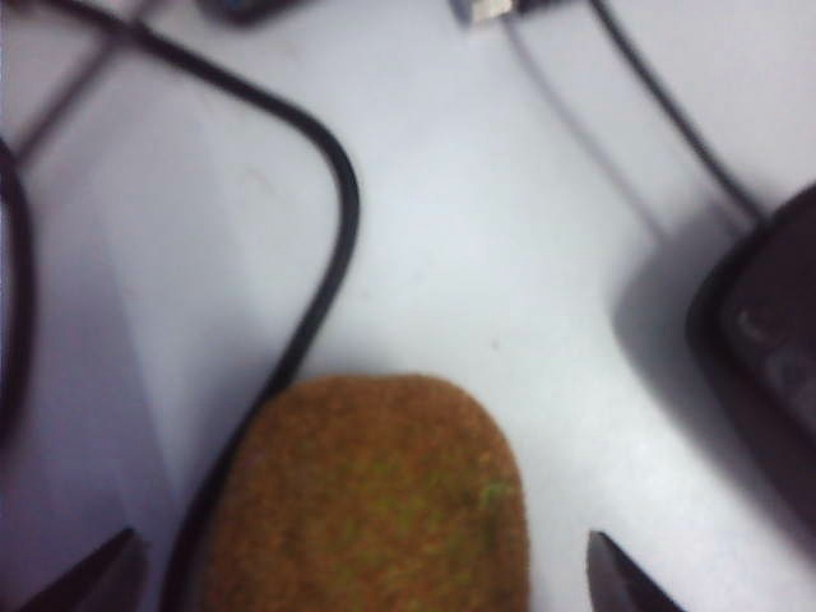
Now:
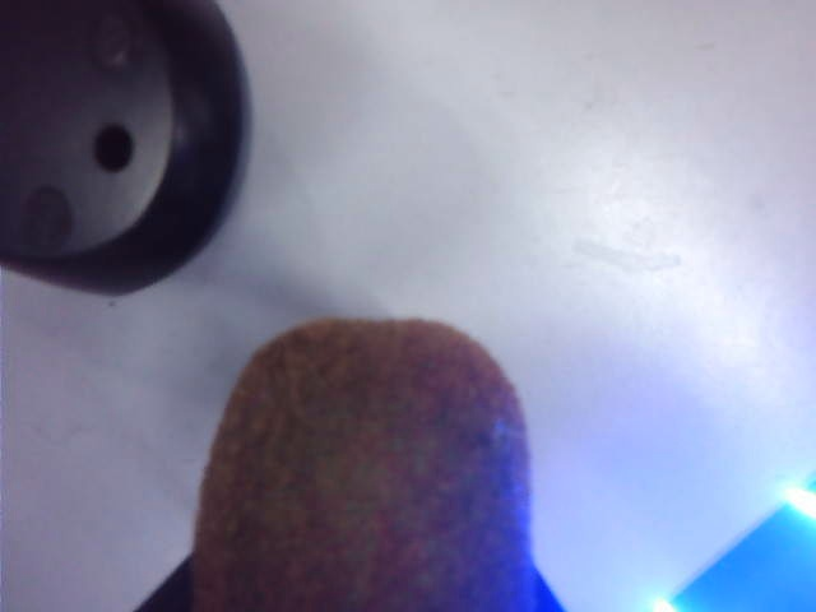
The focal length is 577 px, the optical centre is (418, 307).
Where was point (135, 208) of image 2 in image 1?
out of view
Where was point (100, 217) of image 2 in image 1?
out of view
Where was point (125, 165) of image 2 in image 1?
out of view
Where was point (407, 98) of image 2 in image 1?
out of view
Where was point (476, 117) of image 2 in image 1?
out of view
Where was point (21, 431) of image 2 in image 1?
out of view
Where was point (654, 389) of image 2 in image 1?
out of view
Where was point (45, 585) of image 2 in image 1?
out of view
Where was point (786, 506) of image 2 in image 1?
out of view
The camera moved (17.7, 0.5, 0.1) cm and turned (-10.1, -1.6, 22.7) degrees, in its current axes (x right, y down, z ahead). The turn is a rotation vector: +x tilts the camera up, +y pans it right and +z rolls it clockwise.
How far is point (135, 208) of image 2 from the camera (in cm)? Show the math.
Match in image 1: out of view, so can't triangulate
Depth by eye ≈ 7.7 cm
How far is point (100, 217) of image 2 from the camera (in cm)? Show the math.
Match in image 1: out of view, so can't triangulate
Depth by eye ≈ 7.7 cm
